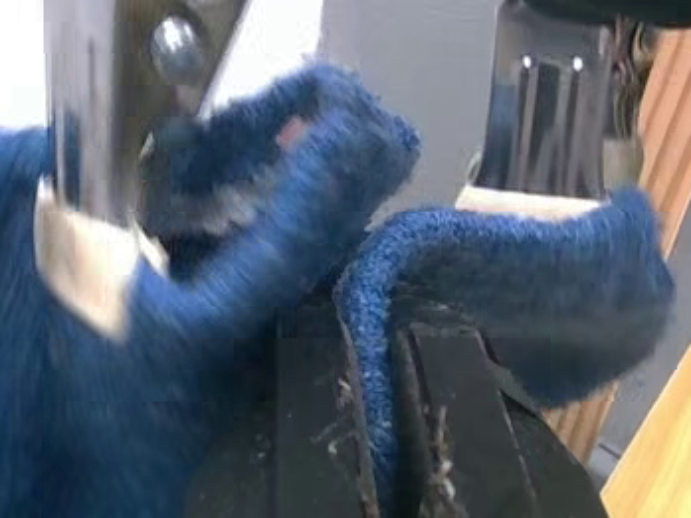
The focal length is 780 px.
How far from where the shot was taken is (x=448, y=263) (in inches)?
3.69

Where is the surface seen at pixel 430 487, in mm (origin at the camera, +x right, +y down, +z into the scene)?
(7, 19, 65)

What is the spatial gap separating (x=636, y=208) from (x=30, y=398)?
0.085 m

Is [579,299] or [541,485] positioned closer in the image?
[541,485]

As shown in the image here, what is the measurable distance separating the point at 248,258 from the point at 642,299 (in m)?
0.064

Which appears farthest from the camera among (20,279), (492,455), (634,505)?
(634,505)

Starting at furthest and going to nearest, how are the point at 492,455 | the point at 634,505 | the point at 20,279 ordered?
the point at 634,505, the point at 20,279, the point at 492,455

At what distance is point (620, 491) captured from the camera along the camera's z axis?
0.373 metres

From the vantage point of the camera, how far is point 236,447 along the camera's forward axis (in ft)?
0.223

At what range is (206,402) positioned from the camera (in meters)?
0.083

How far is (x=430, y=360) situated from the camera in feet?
0.247

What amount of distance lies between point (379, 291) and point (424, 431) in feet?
0.065

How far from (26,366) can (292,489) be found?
4.9 cm

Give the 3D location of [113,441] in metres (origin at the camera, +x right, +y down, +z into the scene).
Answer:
(-0.028, 0.022, 0.091)

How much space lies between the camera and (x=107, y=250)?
0.276 feet

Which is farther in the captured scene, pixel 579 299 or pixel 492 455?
pixel 579 299

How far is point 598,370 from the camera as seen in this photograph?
0.413ft

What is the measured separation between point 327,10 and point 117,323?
0.896m

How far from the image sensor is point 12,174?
0.090m

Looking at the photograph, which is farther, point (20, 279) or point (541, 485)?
point (20, 279)

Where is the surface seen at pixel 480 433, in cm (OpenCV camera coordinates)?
(1.1, 1.5, 6.8)

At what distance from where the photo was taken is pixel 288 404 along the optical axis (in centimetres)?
6.9

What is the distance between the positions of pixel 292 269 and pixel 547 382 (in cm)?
5.7
